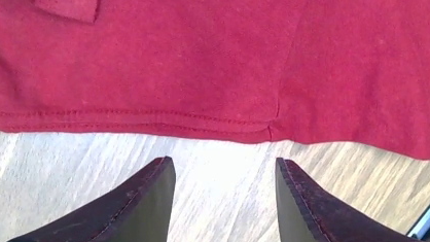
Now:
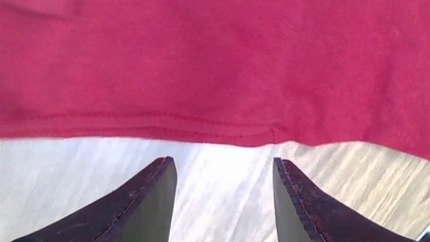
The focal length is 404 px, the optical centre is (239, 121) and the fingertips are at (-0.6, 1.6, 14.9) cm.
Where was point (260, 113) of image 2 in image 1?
[258, 112]
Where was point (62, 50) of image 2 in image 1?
[81, 52]
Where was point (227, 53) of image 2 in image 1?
[230, 56]
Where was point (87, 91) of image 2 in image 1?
[102, 89]
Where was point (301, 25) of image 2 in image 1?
[296, 33]
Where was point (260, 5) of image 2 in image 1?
[260, 15]
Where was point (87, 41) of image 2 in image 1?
[104, 44]
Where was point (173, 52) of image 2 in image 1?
[180, 55]
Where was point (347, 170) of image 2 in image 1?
[337, 168]
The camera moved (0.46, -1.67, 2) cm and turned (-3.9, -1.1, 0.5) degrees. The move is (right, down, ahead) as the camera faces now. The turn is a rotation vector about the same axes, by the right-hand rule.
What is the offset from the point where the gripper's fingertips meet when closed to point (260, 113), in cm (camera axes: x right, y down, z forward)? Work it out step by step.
Same point in image 1: (258, 112)
Lens distortion: small
With the camera's turn undone = (258, 112) rotated by (3.9, 1.1, -0.5) degrees = (266, 84)
Parallax in y = 84 - 113 = -29 px
Pixels from centre = 84 - 121 = -37 px
Depth = (focal length * move down - pixels from centre * move ahead) / parallax = (404 * (-1.67) - (-37) * 2) / (-29) = (-674.68 - (-74)) / (-29) = -600.68 / (-29) = 20.7 cm
Right of the camera = (x - centre x) * depth / focal length = (260 - 239) * 20.7 / 404 = 1.1 cm
Down from the camera = (y - centre y) * depth / focal length = (113 - 121) * 20.7 / 404 = -0.4 cm
Offset = (right, down, depth) - fingertips = (1.1, -0.4, 20.7) - (-0.6, 1.6, 14.9) = (1.7, -2.0, 5.8) cm
Would the fingertips close on that exact spot? no
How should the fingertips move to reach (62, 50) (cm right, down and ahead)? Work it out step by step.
Same point in image 1: (81, 52)
Lens distortion: small
With the camera's turn undone = (81, 52) rotated by (3.9, 1.1, -0.5) degrees = (87, 25)
Parallax in x = 87 - 62 = 25 px
Pixels from centre = 87 - 239 = -152 px
Depth = (focal length * move right - pixels from centre * move ahead) / parallax = (404 * 0.46 - (-152) * 2) / 25 = (185.84 - (-304)) / 25 = 489.84 / 25 = 19.6 cm
Right of the camera = (x - centre x) * depth / focal length = (62 - 239) * 19.6 / 404 = -8.6 cm
Down from the camera = (y - centre y) * depth / focal length = (50 - 121) * 19.6 / 404 = -3.4 cm
Offset = (right, down, depth) - fingertips = (-8.6, -3.4, 19.6) - (-0.6, 1.6, 14.9) = (-8.0, -5.0, 4.7) cm
Would the fingertips close on that exact spot? no
